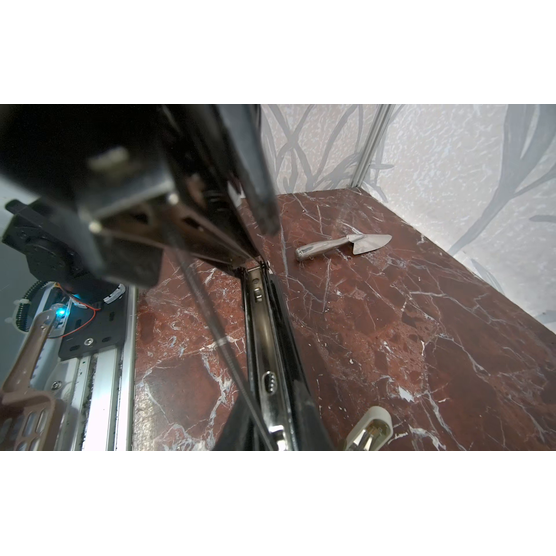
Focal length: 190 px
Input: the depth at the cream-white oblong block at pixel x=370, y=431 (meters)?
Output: 0.197 metres
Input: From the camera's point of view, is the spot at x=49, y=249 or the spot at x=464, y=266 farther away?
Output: the spot at x=464, y=266
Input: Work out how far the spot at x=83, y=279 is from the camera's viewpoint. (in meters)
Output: 0.264 metres
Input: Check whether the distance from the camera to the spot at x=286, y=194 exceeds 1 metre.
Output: nope
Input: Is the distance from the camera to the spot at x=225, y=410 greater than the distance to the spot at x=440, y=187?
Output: nope
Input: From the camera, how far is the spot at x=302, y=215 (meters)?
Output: 0.549 metres
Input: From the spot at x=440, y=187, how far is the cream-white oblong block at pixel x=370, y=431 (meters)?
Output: 0.616 metres
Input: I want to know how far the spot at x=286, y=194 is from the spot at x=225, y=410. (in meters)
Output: 0.558 metres
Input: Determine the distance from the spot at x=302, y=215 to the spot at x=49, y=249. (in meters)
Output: 0.490 metres
